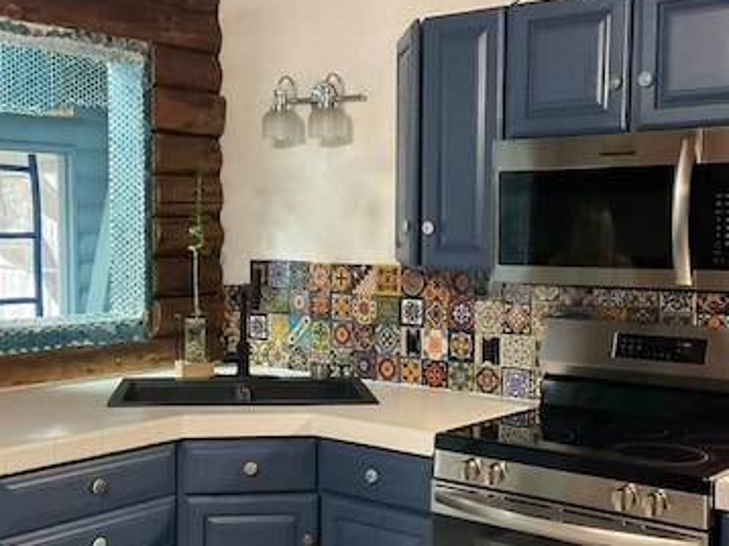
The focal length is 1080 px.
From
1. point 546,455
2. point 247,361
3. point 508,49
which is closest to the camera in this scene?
point 546,455

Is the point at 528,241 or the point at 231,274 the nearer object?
the point at 528,241

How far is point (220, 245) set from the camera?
399cm

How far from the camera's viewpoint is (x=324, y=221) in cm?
370

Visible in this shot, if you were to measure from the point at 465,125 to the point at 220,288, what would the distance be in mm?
1360

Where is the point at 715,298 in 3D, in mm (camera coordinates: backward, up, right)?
(-2819, -67, 922)

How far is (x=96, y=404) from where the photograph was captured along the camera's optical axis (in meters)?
3.09

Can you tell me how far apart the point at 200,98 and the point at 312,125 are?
0.47m

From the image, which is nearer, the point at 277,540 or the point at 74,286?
the point at 277,540

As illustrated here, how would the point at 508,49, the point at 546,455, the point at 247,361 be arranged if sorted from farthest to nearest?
the point at 247,361, the point at 508,49, the point at 546,455

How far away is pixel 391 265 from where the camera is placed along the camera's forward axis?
11.5ft

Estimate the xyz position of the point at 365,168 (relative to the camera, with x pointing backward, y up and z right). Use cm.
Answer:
(-360, 35, 0)

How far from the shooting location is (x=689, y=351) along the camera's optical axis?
283 cm

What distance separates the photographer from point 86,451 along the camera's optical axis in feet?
8.84

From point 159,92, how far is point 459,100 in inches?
48.3

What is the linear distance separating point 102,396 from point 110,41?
3.87 ft

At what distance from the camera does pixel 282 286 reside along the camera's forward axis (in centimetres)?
383

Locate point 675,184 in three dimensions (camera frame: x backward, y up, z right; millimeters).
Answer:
(-2550, 208, 733)

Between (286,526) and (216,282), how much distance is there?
1.25m

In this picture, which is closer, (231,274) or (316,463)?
(316,463)

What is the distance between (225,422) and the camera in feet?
9.64

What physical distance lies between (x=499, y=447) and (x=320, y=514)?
690 mm

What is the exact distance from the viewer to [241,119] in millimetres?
3932
